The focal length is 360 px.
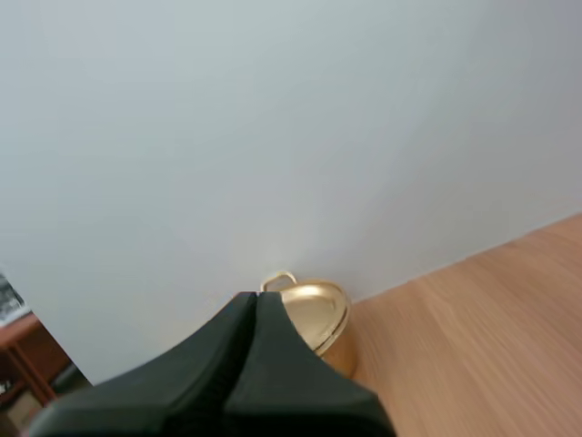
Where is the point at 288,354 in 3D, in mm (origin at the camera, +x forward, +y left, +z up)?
(74, 2, -29)

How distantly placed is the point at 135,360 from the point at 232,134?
0.40 m

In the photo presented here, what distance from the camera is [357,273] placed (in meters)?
0.50

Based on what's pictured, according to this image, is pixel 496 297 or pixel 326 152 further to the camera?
pixel 326 152

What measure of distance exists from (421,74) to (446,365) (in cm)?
32.7

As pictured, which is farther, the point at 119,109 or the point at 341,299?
the point at 119,109

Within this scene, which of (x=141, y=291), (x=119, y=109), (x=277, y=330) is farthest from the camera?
(x=141, y=291)

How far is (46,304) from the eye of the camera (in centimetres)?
53.4

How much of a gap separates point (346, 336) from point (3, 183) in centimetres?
49.5

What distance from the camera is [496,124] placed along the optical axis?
44.1 cm

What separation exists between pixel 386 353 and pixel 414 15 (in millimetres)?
385

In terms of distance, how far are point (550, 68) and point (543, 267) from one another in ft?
0.78

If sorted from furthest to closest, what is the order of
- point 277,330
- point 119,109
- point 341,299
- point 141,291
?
point 141,291, point 119,109, point 341,299, point 277,330

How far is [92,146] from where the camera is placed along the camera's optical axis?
457 mm

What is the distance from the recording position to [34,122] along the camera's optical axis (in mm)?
450

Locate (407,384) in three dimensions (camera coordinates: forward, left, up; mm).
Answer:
(330, -104, -157)

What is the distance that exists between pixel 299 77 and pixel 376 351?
332 mm

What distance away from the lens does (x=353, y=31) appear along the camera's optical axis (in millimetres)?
413

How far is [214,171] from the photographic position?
1.522 ft

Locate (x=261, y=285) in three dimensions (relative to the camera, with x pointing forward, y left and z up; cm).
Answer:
(51.3, 5.2, -9.8)

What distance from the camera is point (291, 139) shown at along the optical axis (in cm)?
45.0

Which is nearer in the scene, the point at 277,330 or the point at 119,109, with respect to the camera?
the point at 277,330

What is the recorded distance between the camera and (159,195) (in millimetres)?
475
